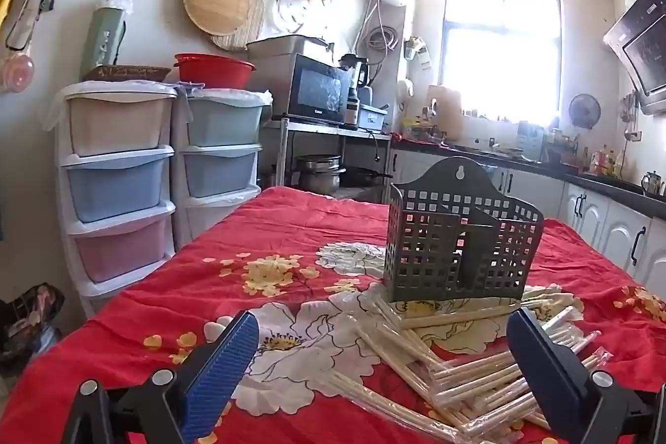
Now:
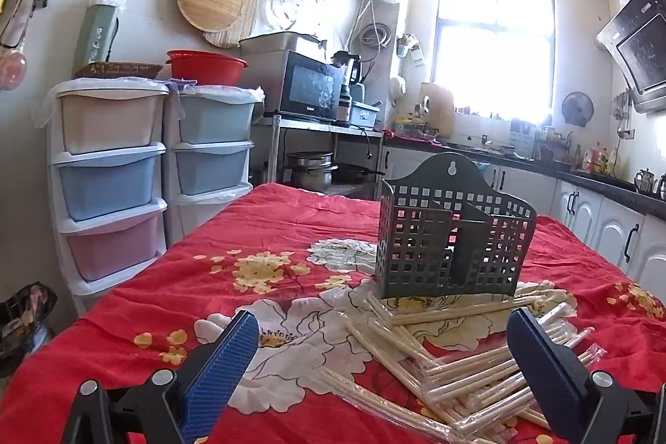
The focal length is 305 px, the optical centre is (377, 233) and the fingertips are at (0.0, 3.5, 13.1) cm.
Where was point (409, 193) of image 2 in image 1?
[417, 197]
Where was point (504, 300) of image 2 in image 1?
[512, 304]
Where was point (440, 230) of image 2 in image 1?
[449, 235]
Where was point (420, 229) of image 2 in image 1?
[428, 233]
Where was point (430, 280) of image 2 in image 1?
[438, 284]
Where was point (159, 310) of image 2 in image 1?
[168, 312]
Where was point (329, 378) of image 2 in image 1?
[338, 380]
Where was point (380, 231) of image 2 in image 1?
[389, 235]
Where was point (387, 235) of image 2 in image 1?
[396, 239]
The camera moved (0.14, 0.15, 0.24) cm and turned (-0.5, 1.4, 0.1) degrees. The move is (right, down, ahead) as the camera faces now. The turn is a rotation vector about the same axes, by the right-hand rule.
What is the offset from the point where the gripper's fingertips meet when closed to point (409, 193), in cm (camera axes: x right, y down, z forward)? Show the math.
In image 1: (417, 197)
Lens distortion: small
Corrected for the turn = (417, 197) rotated by (0.5, -1.4, -0.1) degrees = (409, 194)
Parallax in y = 194 - 193 = 1 px, too small to triangulate
Depth by eye ≈ 36.6 cm
Right of the camera = (x - centre x) · depth / focal length = (409 - 377) · 36.6 / 305 = 3.8 cm
Down from the camera = (y - centre y) · depth / focal length = (193 - 233) · 36.6 / 305 = -4.8 cm
From the fingertips = (right, down, depth) - fingertips = (3.8, -4.8, 36.6) - (0.0, 3.5, 13.1) = (3.8, -8.3, 23.5) cm
If I closed now, would that point be between the fingertips? no
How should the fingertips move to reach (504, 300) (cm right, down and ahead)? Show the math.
In image 1: (512, 304)
Lens distortion: too large to triangulate
Depth by eye ≈ 33.0 cm
Right of the camera ≈ 14.9 cm
Down from the camera ≈ 7.9 cm
From the fingertips = (right, down, depth) - fingertips = (14.9, 7.9, 33.0) - (0.0, 3.5, 13.1) = (14.9, 4.4, 19.9) cm
If I closed now, would that point be between the fingertips? no
